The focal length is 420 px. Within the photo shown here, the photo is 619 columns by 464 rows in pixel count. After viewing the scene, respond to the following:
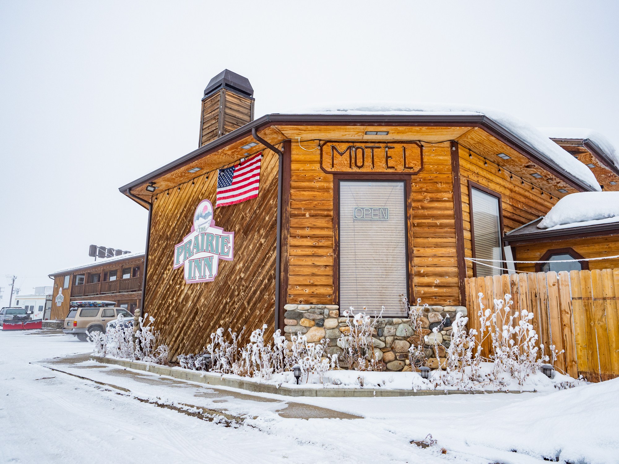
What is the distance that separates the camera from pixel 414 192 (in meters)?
8.11

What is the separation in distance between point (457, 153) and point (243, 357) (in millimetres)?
5636

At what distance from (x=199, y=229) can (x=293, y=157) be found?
3.36m

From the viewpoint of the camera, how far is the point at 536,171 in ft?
33.4

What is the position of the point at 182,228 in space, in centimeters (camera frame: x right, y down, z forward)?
(-326, -8, 1082)

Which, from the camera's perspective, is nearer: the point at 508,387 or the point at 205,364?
the point at 508,387

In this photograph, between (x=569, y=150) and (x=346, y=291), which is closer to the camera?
(x=346, y=291)

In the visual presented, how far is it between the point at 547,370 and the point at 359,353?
109 inches

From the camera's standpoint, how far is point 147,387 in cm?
673

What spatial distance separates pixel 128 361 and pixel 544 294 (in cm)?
853

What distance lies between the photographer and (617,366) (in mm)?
5824

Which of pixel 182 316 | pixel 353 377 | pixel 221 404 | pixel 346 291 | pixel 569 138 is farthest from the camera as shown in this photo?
pixel 569 138

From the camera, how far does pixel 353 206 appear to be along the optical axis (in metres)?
8.10

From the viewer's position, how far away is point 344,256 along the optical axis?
7.91 meters

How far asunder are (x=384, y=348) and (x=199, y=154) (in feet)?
18.2

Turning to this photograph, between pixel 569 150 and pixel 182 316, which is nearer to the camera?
pixel 182 316

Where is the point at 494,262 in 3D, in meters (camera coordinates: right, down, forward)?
(4.04, 0.66, 9.20)

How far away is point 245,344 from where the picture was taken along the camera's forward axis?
8.32 m

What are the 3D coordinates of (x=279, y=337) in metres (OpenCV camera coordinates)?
(-0.50, 1.76, 7.01)

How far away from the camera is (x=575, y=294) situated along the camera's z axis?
250 inches

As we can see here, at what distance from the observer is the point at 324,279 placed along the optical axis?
306 inches

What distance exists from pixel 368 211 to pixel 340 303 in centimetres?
185

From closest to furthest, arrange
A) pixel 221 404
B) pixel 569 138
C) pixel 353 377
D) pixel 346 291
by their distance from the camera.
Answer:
1. pixel 221 404
2. pixel 353 377
3. pixel 346 291
4. pixel 569 138
